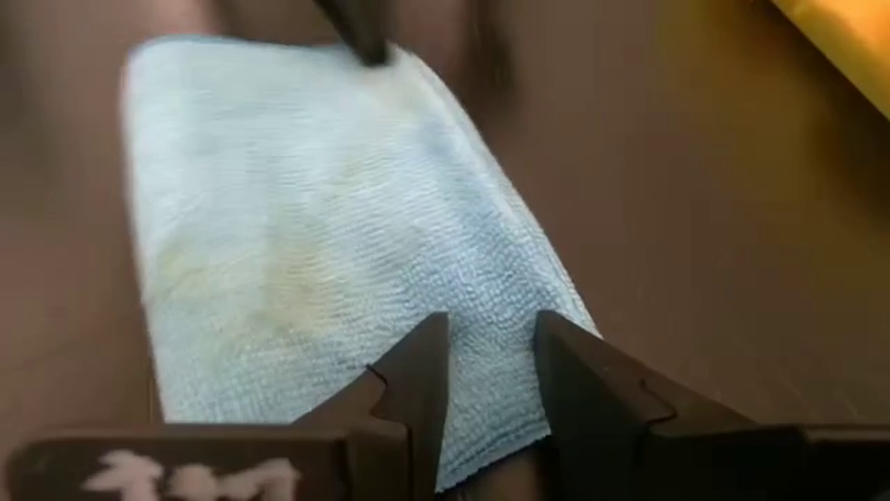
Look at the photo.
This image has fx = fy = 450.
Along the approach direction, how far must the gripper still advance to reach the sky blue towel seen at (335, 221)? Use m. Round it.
0.03m.

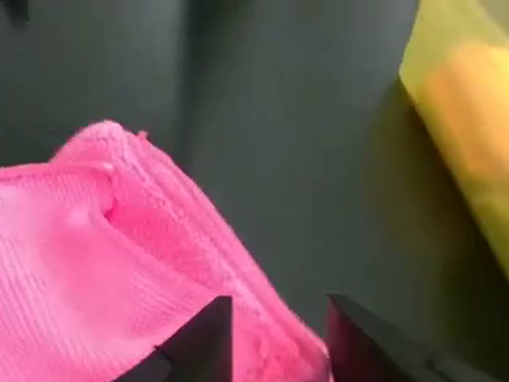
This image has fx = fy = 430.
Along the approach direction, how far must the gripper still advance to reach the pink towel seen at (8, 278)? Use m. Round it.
0.02m.

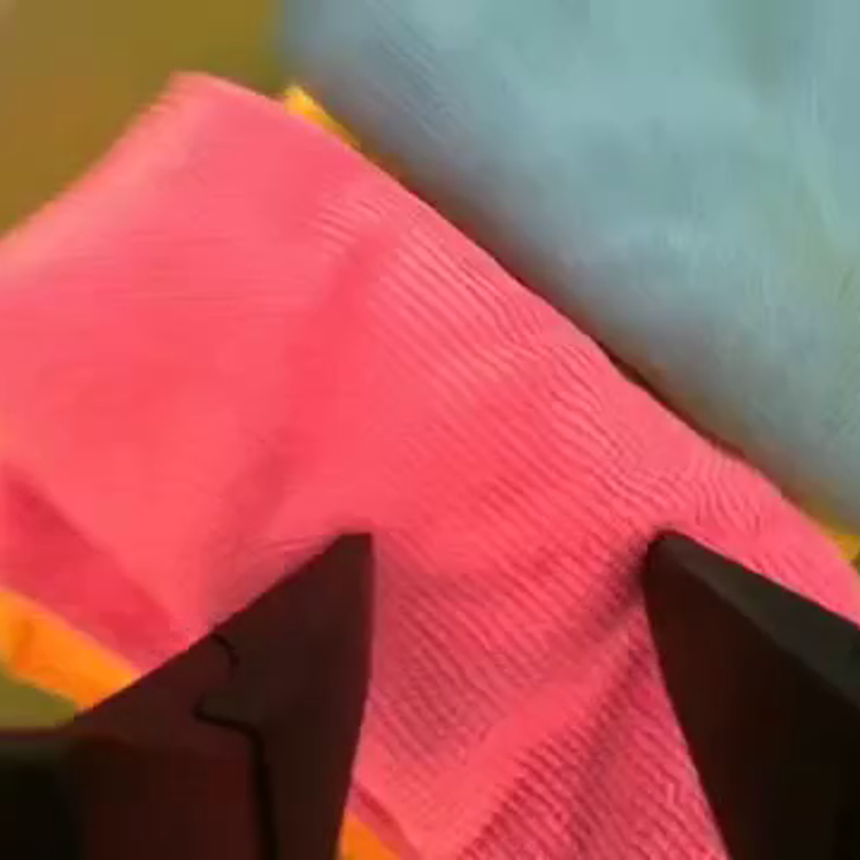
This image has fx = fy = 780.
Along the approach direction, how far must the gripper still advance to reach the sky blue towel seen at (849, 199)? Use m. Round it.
0.03m.

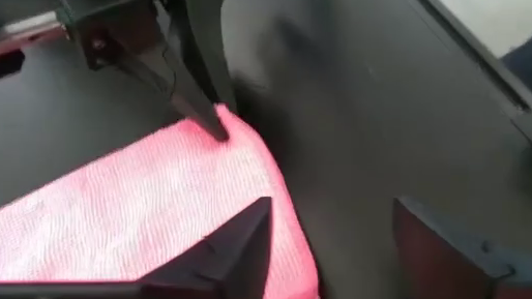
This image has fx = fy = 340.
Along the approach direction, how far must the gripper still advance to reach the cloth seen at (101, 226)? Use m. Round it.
0.05m.

